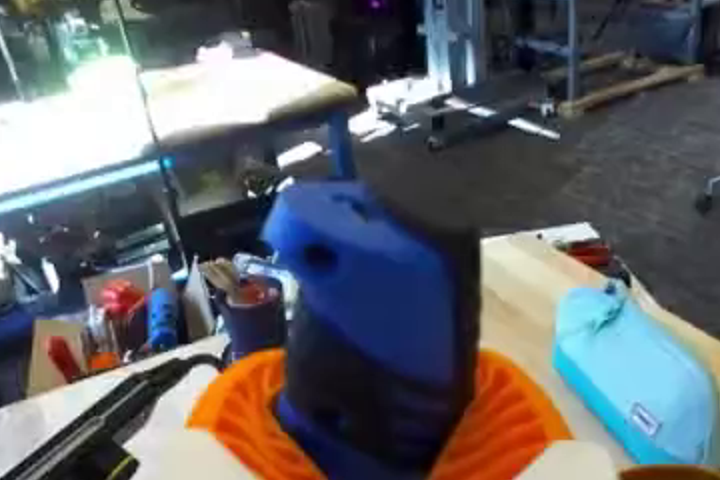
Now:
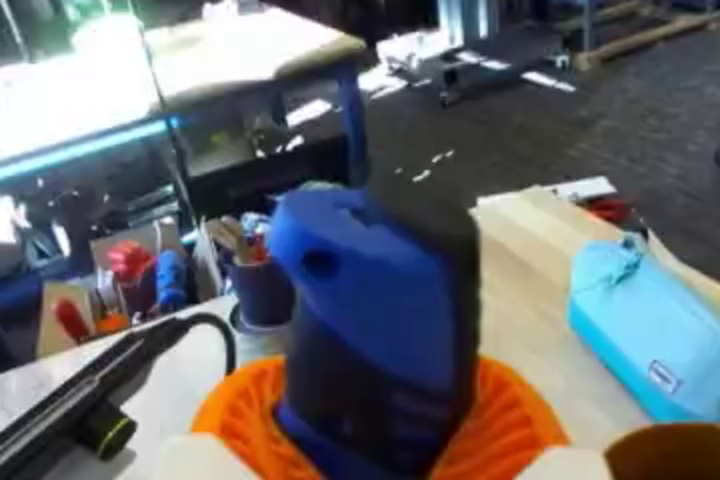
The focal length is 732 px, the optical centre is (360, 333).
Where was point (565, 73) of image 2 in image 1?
[549, 120]
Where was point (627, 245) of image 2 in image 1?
[609, 290]
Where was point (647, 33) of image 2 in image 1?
[628, 83]
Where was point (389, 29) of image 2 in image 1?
[378, 75]
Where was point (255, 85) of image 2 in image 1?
[247, 127]
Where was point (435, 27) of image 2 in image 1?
[423, 73]
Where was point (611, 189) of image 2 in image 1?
[594, 234]
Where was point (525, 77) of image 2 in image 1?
[511, 123]
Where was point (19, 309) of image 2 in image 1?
[7, 345]
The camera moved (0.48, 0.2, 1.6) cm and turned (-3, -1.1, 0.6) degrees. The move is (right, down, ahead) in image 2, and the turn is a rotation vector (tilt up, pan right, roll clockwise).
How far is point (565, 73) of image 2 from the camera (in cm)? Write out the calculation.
Same point in image 1: (549, 120)
Lens distortion: small
Without the rotation = (549, 120) rotated by (3, 1.1, -0.6) degrees = (565, 74)
Disparity in y = 74 - 73 = 1 px, too small to triangulate
Depth ≈ 376.8 cm
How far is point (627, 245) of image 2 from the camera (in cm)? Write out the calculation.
Same point in image 1: (609, 290)
Lens distortion: small
Without the rotation = (609, 290) rotated by (3, 1.1, -0.6) degrees = (625, 248)
Disparity in y = 248 - 245 = 3 px, too small to triangulate
Depth ≈ 68.7 cm
